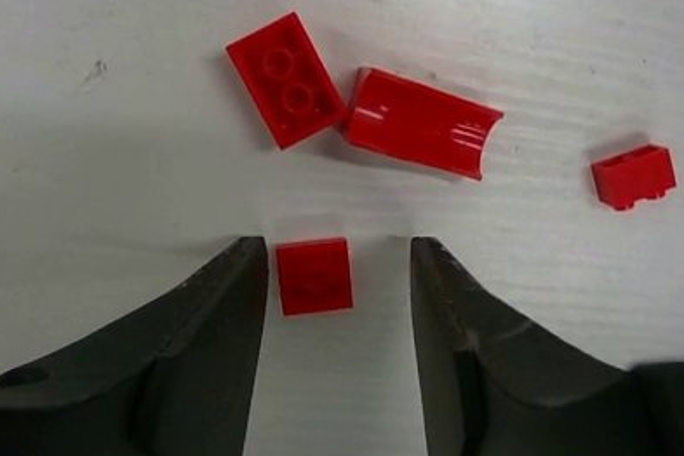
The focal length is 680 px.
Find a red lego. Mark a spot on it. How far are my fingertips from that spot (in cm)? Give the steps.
Where the fingertips would meet: pixel (345, 251), depth ~ 14.9 cm
Red lego: pixel (314, 277), depth ~ 15.2 cm
Forward = object depth - fingertip depth = 15.2 - 14.9 = 0.3 cm
Right of the fingertips ~ -0.7 cm
Down from the fingertips ~ 0.6 cm
Distance = sqrt(forward**2 + right**2 + down**2) = sqrt(0.3**2 + (-0.7)**2 + 0.6**2) = 1.0 cm
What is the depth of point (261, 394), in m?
0.159
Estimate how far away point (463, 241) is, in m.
0.158
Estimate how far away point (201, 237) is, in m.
0.151
